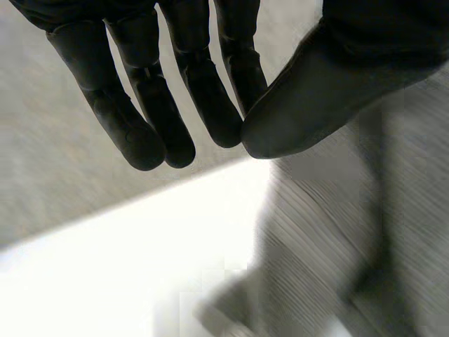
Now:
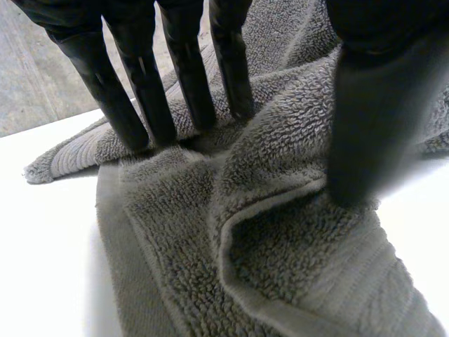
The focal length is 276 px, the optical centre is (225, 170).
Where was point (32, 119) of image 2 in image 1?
[206, 165]
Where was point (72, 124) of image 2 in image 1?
[240, 174]
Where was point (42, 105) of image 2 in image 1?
[214, 154]
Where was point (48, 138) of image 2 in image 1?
[227, 189]
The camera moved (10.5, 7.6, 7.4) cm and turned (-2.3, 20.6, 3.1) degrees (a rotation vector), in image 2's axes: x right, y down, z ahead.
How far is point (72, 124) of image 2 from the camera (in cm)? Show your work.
Same point in image 1: (240, 174)
Lens distortion: small
Corrected for the turn = (240, 174) rotated by (2.3, -20.6, -3.1) degrees = (138, 165)
Shift in x = 138 - 72 = 66 px
Pixels from centre = 138 - 225 = -87 px
Depth = (focal length * move right - pixels from centre * move ahead) / shift = (276 * 10.5 - (-87) * 7.4) / 66 = (2898 - (-643.8)) / 66 = 3541.8 / 66 = 53.7 cm
